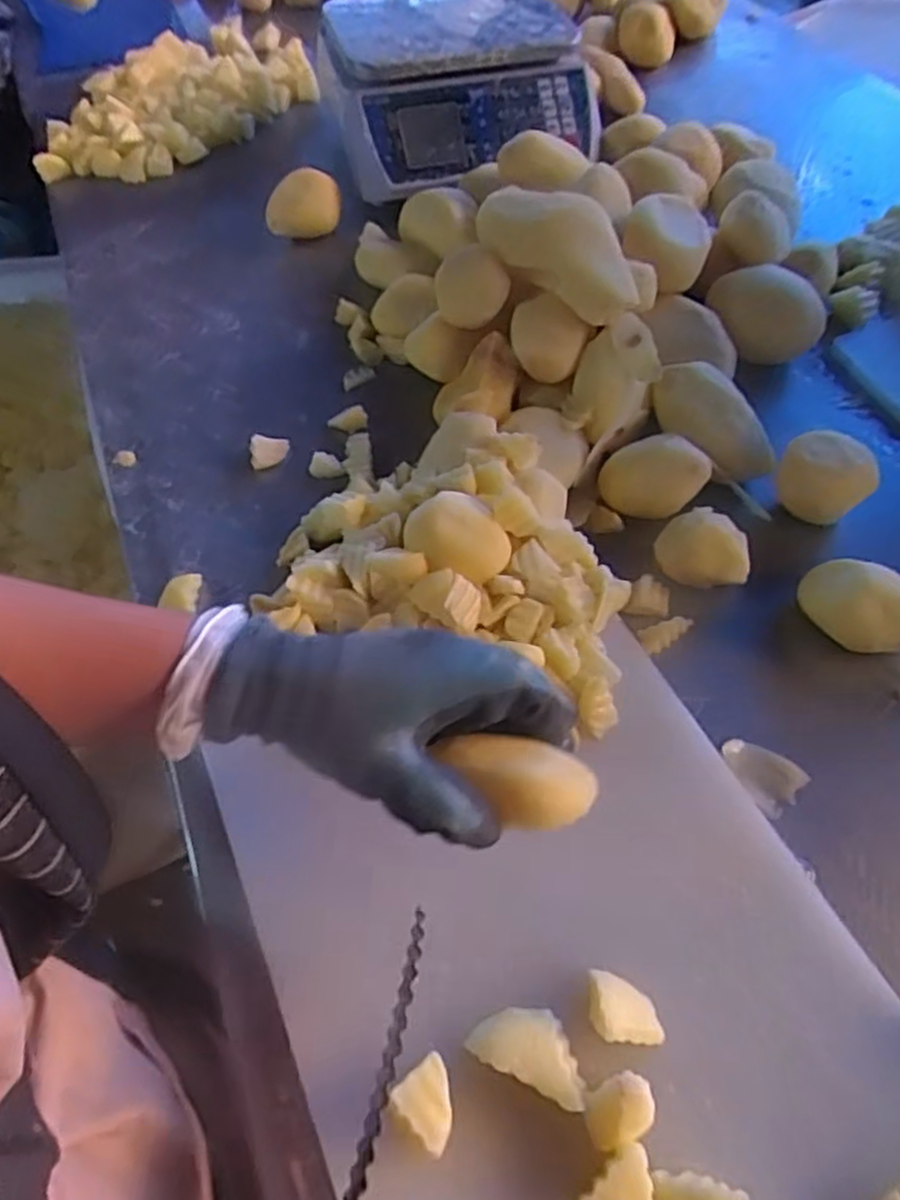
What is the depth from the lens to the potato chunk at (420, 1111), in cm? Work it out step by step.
Edges: (433, 1051), (433, 1158)
Real size across the line of sight ≈ 4.5 cm
Apparent size = 1158 - 1051 = 107 px
Focal length ≈ 740 px
Distance from the camera = focal length × real size / apparent size = 740 × 4.5 / 107 = 31.1 cm
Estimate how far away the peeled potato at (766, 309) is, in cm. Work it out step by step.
Edges: (738, 269), (795, 358)
Real size across the line of sight ≈ 7.9 cm
Apparent size = √((795 - 738)² + (358 - 269)²) = 106 px
Distance from the camera = focal length × real size / apparent size = 740 × 7.9 / 106 = 55.2 cm
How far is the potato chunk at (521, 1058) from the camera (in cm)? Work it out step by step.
Edges: (467, 1037), (584, 1105)
Real size across the line of sight ≈ 5.9 cm
Apparent size = √((584 - 467)² + (1105 - 1037)²) = 135 px
Distance from the camera = focal length × real size / apparent size = 740 × 5.9 / 135 = 32.3 cm
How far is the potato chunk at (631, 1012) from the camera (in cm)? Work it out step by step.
Edges: (610, 972), (610, 1044)
Real size across the line of sight ≈ 3.1 cm
Apparent size = 1044 - 972 = 72 px
Distance from the camera = focal length × real size / apparent size = 740 × 3.1 / 72 = 31.9 cm
